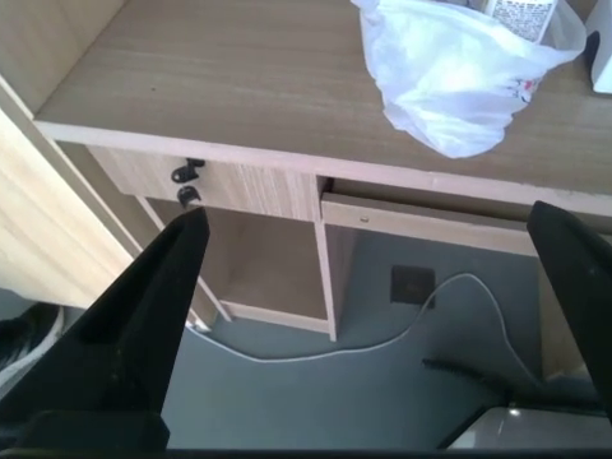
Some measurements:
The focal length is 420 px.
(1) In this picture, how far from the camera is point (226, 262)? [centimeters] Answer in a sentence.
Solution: From where the picture was taken, point (226, 262) is about 102 centimeters away.
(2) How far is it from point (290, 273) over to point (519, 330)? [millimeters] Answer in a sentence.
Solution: The estimated distance from point (519, 330) to point (290, 273) is 601 millimeters.
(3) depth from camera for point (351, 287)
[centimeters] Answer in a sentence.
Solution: From where the picture was taken, point (351, 287) is about 114 centimeters away.
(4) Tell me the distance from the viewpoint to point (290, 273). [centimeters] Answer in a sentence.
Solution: The camera is separated from point (290, 273) by 104 centimeters.
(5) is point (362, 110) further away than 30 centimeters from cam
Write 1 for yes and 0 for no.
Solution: 1
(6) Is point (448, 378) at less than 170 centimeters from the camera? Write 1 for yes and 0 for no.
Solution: 1
